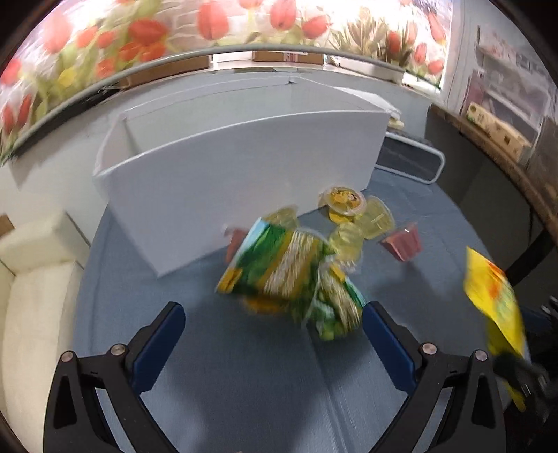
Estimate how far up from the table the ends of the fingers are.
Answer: 4.8 cm
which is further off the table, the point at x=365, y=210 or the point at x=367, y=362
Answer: The point at x=365, y=210
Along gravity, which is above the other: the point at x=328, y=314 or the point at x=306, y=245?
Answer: The point at x=306, y=245
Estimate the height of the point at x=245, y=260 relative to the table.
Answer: 4.7 cm
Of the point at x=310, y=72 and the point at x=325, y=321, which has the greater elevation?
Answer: The point at x=310, y=72
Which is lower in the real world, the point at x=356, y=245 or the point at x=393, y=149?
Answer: The point at x=356, y=245
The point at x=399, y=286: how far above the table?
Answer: 0.0 cm
